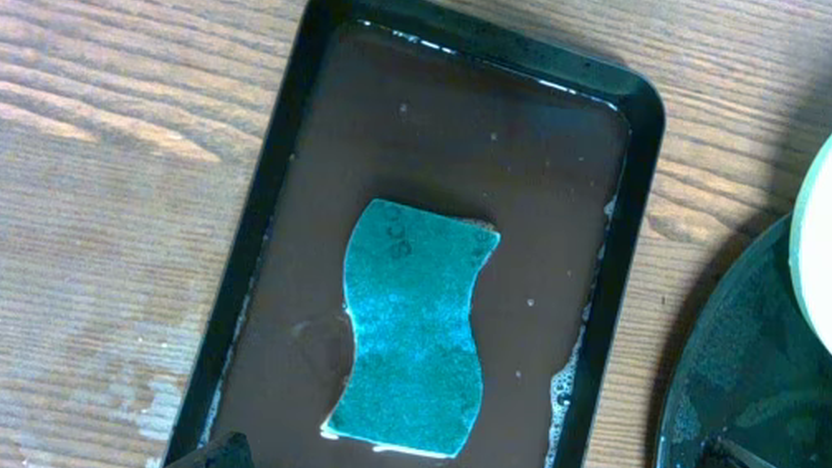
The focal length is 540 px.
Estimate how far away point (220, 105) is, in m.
0.279
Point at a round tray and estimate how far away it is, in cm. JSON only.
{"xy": [736, 358], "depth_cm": 30.9}
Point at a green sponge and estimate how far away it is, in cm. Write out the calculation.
Location: (414, 334)
Opposite edges: (397, 448), (428, 212)
Apparent size = √((428 − 397)² + (448 − 212)²) = 238 px
Actual size ≈ 12.4 cm
Distance = focal length × actual size / apparent size = 540 × 12.4 / 238 = 28.1 cm
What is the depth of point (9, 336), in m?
0.258
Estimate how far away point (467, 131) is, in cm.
29.1
